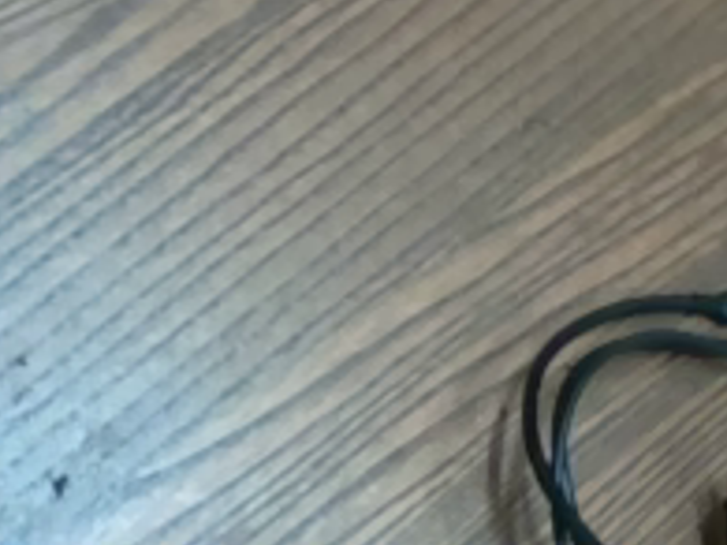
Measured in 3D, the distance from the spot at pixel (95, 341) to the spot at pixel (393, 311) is 9 cm.
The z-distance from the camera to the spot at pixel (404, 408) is 37 cm.
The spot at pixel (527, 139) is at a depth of 41 cm.
